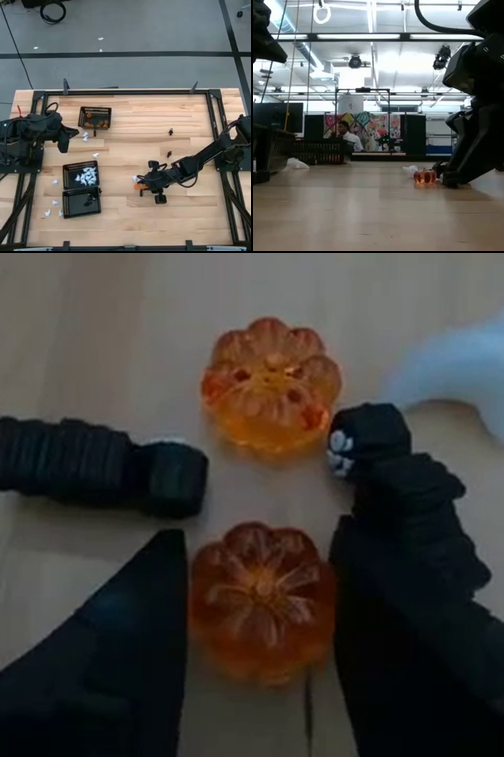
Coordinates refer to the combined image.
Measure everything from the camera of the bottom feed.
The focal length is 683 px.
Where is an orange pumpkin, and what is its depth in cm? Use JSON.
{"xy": [260, 594], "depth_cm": 10.0}
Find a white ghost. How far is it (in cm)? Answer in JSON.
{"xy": [488, 370], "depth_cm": 11.3}
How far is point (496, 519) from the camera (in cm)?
11.2
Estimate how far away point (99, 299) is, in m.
0.128
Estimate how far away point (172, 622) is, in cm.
8.0
